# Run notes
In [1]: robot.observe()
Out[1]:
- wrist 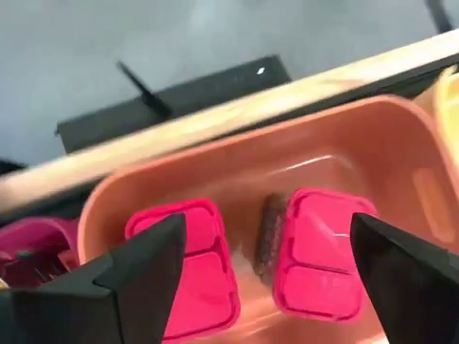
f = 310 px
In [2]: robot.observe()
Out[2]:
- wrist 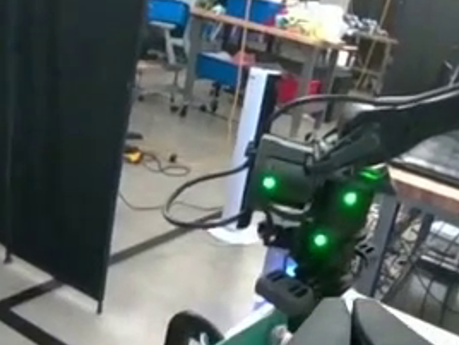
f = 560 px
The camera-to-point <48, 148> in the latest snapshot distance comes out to two thousand two hundred seventy-one millimetres.
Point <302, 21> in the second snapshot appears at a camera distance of four thousand nine hundred eighty-three millimetres.
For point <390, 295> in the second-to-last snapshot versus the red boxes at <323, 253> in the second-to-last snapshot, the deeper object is the red boxes at <323, 253> in the second-to-last snapshot.
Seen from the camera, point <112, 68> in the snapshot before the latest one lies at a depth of one thousand twenty-six millimetres.
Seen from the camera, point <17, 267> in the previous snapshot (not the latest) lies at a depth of one hundred fifty-one millimetres.
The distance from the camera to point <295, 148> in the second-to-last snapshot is two hundred eighteen millimetres.
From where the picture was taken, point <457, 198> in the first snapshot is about one hundred sixty-five millimetres away.
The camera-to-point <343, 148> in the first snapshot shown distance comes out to two hundred thirty-one millimetres.
